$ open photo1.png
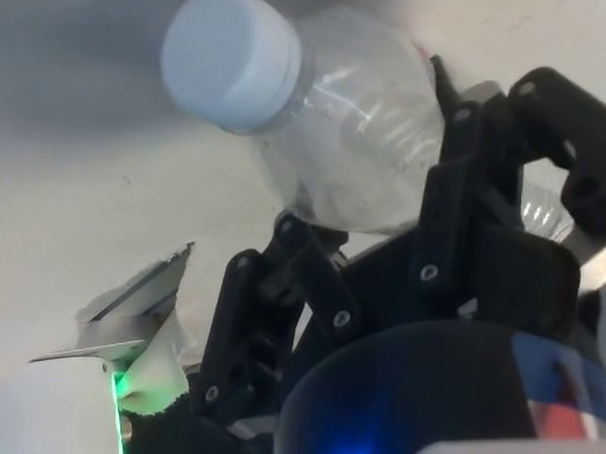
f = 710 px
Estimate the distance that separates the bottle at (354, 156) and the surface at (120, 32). Roughly 0.076 m
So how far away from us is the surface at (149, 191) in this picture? Roughly 0.322 m
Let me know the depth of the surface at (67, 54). Roughly 0.209 m
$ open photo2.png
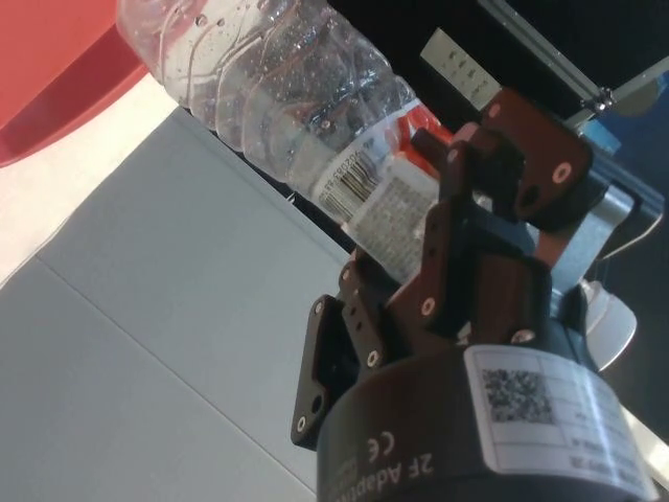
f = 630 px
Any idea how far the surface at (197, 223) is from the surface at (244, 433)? Roughly 0.428 m
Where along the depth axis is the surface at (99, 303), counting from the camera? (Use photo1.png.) Roughly 0.476 m
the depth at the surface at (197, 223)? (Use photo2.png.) Roughly 1.277 m
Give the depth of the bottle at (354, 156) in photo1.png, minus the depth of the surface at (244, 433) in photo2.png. -1.051 m
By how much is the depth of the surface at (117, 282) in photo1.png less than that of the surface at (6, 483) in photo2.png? 0.743 m
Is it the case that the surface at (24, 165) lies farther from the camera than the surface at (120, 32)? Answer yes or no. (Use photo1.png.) Yes
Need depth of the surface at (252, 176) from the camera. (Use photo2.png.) Roughly 1.305 m
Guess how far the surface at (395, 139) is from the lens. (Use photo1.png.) Roughly 0.208 m
